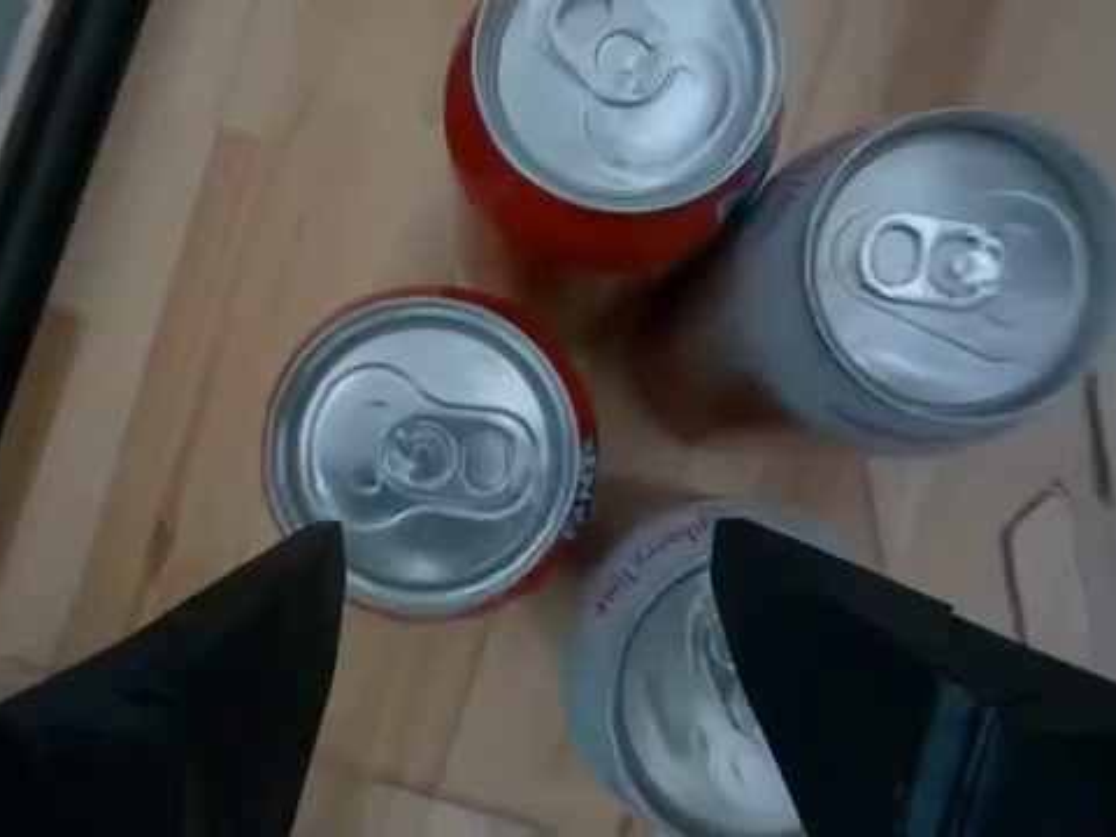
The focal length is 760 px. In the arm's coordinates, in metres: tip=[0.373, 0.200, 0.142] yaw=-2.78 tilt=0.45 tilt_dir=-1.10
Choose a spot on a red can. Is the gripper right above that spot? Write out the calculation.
Red can: at (433, 449)
Spot straight below the gripper: (517, 548)
Gap right in the image ≈ -0.014 m
Gap up in the image ≈ 0.017 m
Image right, in the arm's axes = (cos(yaw), sin(yaw)) = (cos(-2.78), sin(-2.78)) = (-0.935, -0.354)
Image up, in the arm's axes = (-sin(yaw), cos(yaw)) = (0.354, -0.935)
Move = gap right × image right + gap up × image up = -0.014 × (-0.935, -0.354) + 0.017 × (0.354, -0.935) = (0.019, -0.011) m
Goal = tip + move = (0.373, 0.200) + (0.019, -0.011) = (0.392, 0.189) m
Distance to move = √(0.019² + (-0.011)²) = 0.022 m
Lined up (within 0.02 m)? 0.022 ≥ 0.02, so no
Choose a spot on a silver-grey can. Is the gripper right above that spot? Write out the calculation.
Silver-grey can: at (705, 675)
Spot straight below the gripper: (517, 548)
Gap right in the image ≈ 0.031 m
Gap up in the image ≈ -0.022 m
Image right, in the arm's axes = (cos(yaw), sin(yaw)) = (cos(-2.78), sin(-2.78)) = (-0.935, -0.354)
Image up, in the arm's axes = (-sin(yaw), cos(yaw)) = (0.354, -0.935)
Move = gap right × image right + gap up × image up = 0.031 × (-0.935, -0.354) + (-0.022) × (0.354, -0.935) = (-0.037, 0.010) m
Goal = tip + move = (0.373, 0.200) + (-0.037, 0.010) = (0.336, 0.210) m
Distance to move = √((-0.037)² + 0.010²) = 0.038 m
Lined up (within 0.02 m)? 0.038 ≥ 0.02, so no
